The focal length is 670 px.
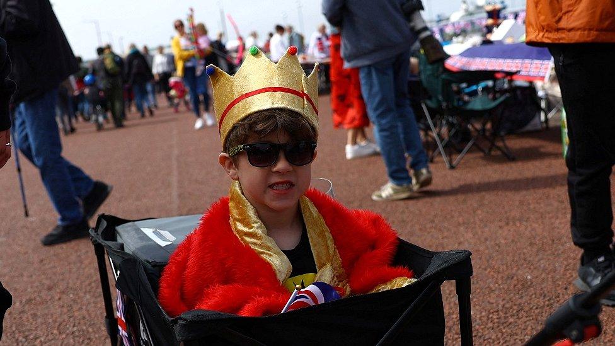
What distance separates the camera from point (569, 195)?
3139 mm

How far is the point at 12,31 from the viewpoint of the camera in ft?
14.1

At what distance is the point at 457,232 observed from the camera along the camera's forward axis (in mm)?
4375

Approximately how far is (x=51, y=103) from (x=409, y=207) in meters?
2.73

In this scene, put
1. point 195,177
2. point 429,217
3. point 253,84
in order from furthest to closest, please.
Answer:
point 195,177 > point 429,217 > point 253,84

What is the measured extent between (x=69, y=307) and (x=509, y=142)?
5.19 metres

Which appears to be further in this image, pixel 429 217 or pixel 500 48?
pixel 500 48

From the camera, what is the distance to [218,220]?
81.1 inches

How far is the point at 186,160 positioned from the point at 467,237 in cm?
549

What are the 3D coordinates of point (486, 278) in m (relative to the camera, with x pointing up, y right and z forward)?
(-0.54, 0.93, 3.48)

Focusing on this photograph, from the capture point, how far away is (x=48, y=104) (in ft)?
15.4

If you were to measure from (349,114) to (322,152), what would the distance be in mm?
1279

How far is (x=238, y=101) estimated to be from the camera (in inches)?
79.0

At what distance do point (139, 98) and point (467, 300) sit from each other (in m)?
18.2

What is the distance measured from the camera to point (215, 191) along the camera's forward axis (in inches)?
261

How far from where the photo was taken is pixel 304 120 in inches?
80.1

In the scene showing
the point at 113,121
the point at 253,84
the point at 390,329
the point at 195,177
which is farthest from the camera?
the point at 113,121

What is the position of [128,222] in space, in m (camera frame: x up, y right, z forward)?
(-0.20, -0.72, 2.69)

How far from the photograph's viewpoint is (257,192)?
2061 millimetres

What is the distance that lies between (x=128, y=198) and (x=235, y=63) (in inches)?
304

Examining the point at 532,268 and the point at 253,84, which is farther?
the point at 532,268

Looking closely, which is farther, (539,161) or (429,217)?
(539,161)

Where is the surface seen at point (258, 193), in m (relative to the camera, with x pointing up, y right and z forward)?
(-0.06, -0.15, 2.06)
